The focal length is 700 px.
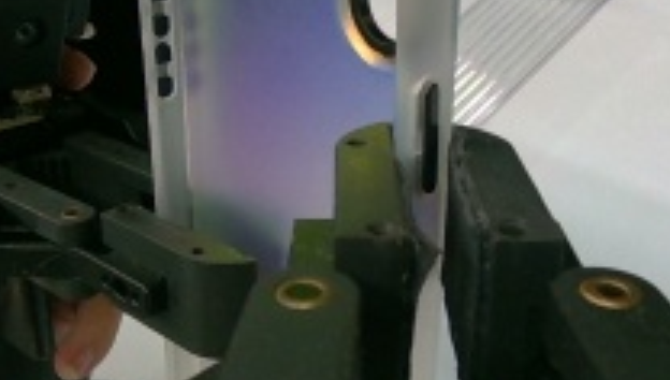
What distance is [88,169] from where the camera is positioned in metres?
0.195

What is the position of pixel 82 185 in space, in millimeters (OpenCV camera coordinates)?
(-71, -2, 200)

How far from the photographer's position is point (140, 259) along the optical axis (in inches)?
5.93

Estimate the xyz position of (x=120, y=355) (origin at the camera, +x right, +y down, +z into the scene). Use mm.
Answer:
(-119, 92, 403)

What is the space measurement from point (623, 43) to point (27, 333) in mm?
309

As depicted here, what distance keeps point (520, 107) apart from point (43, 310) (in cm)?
26.3

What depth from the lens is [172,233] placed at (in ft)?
0.493

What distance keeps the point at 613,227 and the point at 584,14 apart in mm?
156

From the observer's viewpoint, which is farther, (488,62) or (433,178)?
(488,62)

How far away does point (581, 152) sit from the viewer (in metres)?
0.323

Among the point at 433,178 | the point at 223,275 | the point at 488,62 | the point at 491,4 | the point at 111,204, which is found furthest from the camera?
the point at 491,4

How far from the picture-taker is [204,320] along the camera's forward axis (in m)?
0.144

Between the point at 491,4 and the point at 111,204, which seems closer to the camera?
the point at 111,204

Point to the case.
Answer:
(259, 46)

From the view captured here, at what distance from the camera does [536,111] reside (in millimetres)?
358

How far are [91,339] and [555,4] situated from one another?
1.051 ft

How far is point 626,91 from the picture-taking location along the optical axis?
0.333 meters

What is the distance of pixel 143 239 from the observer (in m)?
0.149
